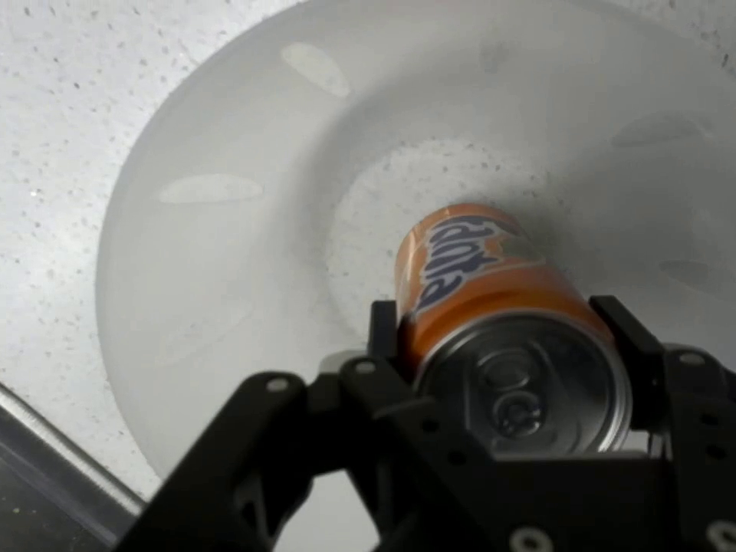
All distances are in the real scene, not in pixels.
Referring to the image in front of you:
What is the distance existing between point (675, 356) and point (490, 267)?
0.05 m

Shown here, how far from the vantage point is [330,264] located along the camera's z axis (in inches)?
9.60

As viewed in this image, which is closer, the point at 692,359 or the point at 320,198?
the point at 692,359

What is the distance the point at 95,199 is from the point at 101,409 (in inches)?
4.43

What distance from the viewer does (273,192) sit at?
0.717ft

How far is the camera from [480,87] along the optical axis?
211 mm

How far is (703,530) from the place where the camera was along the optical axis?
0.07m

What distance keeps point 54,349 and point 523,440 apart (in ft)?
0.81

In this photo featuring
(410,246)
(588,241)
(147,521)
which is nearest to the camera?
(147,521)

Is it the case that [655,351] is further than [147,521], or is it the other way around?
[655,351]

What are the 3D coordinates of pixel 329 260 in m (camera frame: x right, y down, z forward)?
(-0.017, -0.007, 0.243)

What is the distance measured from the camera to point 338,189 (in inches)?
9.11

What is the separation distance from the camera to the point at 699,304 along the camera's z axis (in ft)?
0.74

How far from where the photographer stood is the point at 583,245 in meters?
0.23

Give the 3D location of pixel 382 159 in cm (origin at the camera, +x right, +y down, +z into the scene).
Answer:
(0.6, -4.7, 22.5)

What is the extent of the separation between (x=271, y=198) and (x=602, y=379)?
14.0cm

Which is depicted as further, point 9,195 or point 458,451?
point 9,195

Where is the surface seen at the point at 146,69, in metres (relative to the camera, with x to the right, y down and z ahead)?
(-0.088, -0.083, 0.229)

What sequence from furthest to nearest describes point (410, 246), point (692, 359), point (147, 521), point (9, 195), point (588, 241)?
1. point (9, 195)
2. point (588, 241)
3. point (410, 246)
4. point (692, 359)
5. point (147, 521)

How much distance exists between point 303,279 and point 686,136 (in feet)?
0.52

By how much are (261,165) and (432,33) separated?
7.8 centimetres

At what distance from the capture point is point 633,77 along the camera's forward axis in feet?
0.66

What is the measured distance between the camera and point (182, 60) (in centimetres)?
22.6
